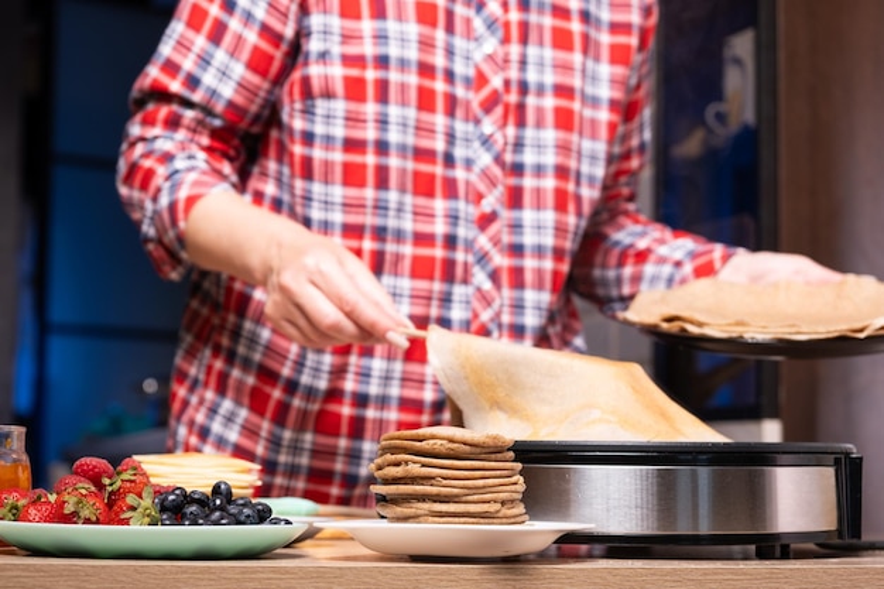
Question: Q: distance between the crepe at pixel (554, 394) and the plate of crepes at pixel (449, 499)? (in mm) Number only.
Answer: 276

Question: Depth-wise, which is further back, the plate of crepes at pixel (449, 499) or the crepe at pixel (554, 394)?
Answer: crepe

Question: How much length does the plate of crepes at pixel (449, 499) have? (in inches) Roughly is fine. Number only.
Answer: 8

